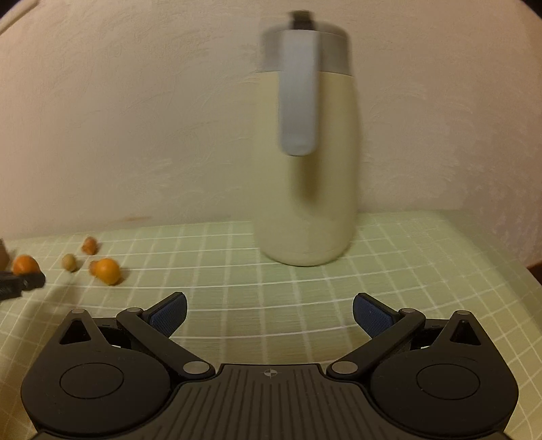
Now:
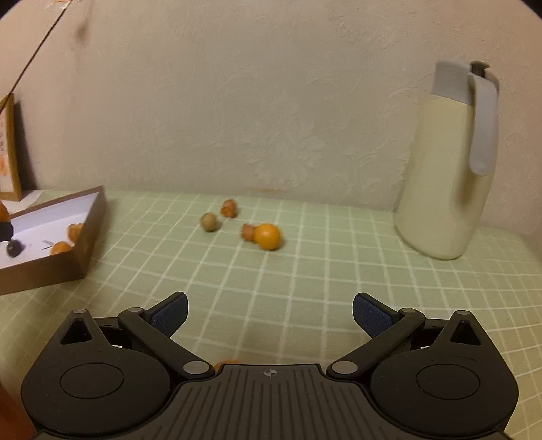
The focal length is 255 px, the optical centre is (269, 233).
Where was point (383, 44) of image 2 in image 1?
[216, 37]
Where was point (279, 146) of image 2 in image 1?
[130, 172]
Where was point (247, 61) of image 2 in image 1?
[90, 95]
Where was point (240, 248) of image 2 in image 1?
[89, 286]
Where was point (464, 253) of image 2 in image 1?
[348, 251]
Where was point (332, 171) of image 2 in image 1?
[185, 187]
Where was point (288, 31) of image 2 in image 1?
[120, 54]
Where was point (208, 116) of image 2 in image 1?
[69, 156]
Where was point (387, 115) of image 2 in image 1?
[230, 113]
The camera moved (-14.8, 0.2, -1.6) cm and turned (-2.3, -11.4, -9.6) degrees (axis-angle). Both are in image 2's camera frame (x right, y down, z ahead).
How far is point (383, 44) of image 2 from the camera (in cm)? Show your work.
In image 1: (216, 37)
Lens distortion: too large to triangulate
Depth by eye ≈ 27.8 cm
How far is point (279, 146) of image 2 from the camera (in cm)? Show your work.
In image 1: (130, 172)
Lens distortion: too large to triangulate
Depth by eye ≈ 40.9 cm
